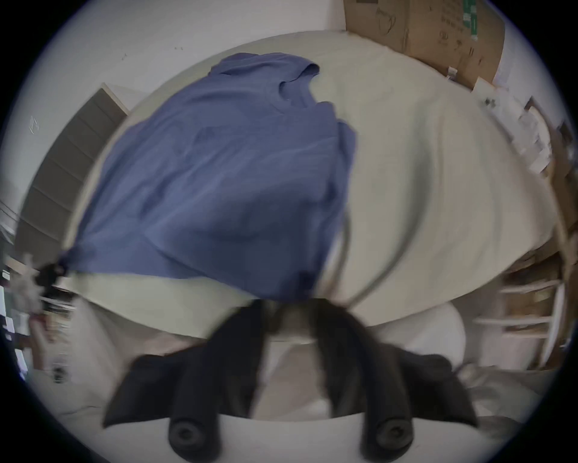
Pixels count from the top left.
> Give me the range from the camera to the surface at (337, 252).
approximately 0.11 m
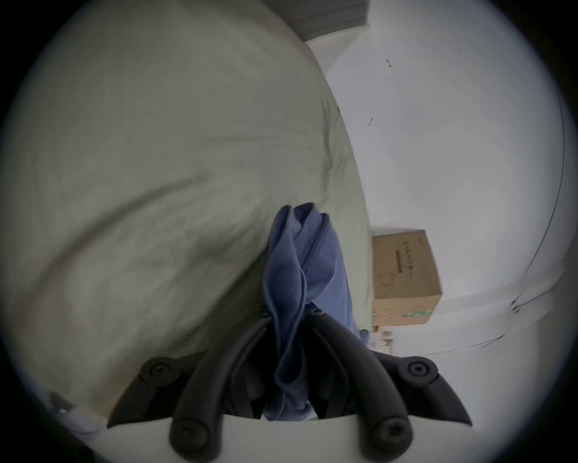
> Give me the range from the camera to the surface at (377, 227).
approximately 1.32 m
